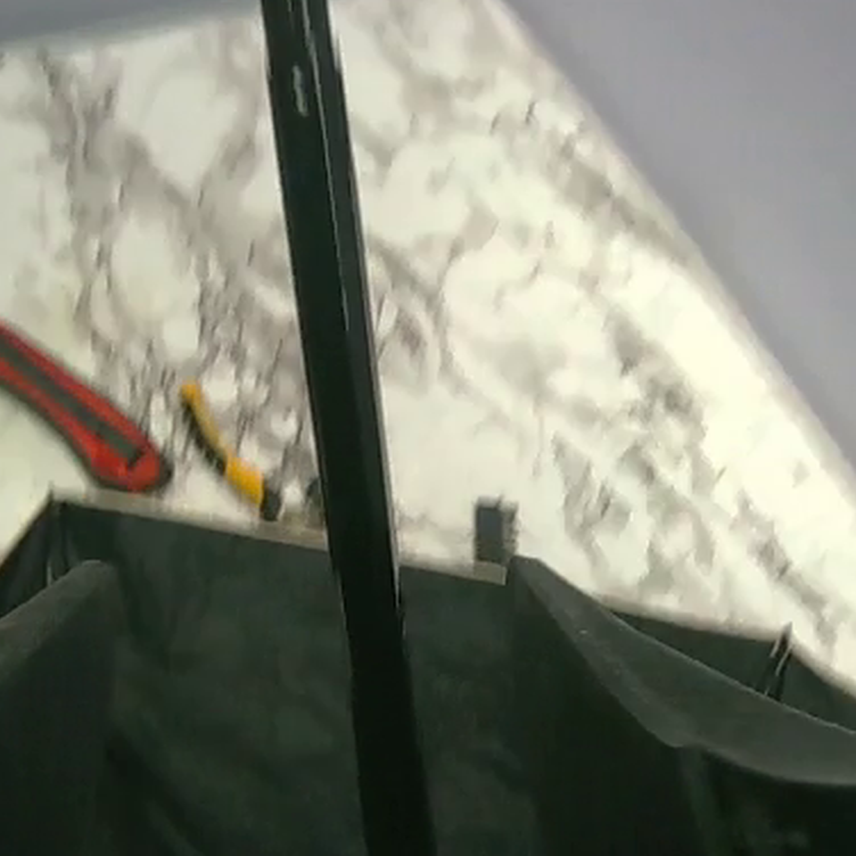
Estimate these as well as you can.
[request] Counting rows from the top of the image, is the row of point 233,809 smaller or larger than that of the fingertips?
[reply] Larger
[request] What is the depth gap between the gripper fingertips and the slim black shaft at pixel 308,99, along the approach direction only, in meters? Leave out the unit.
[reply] 0.016
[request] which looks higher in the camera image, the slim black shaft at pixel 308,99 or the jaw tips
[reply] The slim black shaft at pixel 308,99
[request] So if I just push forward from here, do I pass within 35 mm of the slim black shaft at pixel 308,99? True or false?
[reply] False
